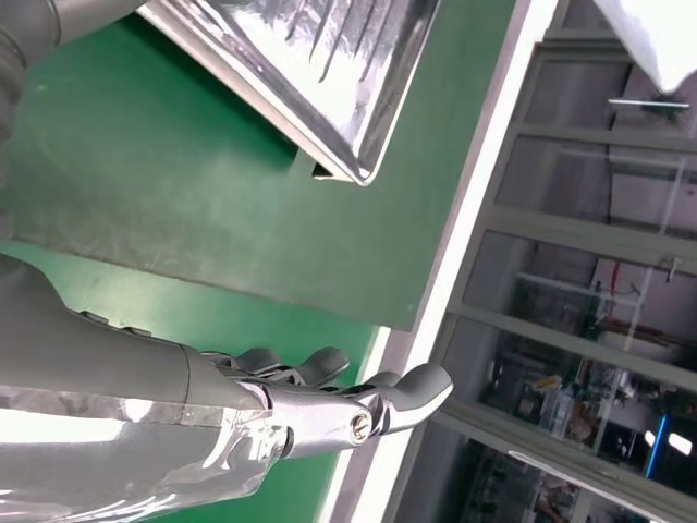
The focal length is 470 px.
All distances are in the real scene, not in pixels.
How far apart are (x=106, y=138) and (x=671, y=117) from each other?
2.99m

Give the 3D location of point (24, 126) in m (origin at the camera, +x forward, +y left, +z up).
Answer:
(0.247, 0.178, 0.074)

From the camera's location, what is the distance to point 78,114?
0.27 metres

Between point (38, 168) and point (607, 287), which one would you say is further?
point (607, 287)

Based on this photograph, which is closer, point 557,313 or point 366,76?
point 366,76

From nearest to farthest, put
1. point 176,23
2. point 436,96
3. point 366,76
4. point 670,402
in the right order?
point 176,23
point 366,76
point 436,96
point 670,402

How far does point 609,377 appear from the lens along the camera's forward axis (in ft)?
7.79

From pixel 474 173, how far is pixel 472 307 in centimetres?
73.8

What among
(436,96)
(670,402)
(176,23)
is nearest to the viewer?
(176,23)

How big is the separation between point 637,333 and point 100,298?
2610mm

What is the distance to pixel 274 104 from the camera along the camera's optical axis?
0.28 m

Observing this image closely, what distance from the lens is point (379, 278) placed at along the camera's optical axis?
0.63 meters

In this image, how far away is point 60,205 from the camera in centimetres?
27.2

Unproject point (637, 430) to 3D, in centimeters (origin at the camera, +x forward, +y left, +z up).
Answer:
(227.4, -137.4, -80.8)

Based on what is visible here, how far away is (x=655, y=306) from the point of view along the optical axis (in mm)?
2356

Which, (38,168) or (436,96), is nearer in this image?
(38,168)

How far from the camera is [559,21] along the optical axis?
2.81 meters

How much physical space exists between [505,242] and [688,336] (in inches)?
37.97

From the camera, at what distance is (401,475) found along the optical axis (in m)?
2.42

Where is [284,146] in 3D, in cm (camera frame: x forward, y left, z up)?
(42.4, 5.8, 10.4)

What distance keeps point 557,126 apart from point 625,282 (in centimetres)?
95.3

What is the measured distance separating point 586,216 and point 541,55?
1.00 metres

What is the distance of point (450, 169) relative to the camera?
0.71 meters
